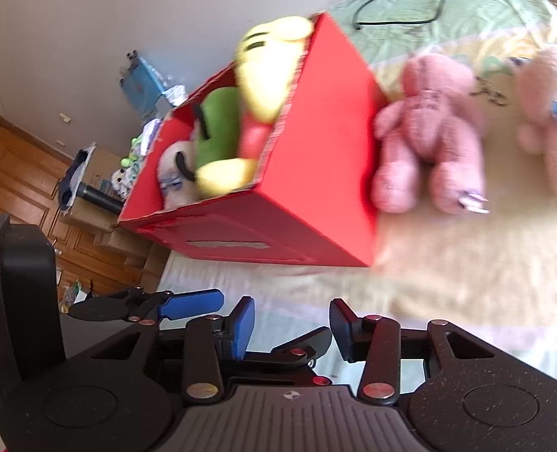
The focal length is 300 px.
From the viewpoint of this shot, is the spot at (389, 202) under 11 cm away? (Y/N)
N.
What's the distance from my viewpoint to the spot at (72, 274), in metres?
2.113 m.
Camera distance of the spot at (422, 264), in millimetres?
201 mm.
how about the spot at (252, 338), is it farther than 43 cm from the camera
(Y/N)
N.
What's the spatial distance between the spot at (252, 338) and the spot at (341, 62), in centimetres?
26.9 cm.
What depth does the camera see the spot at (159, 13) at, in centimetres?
64.1 cm.
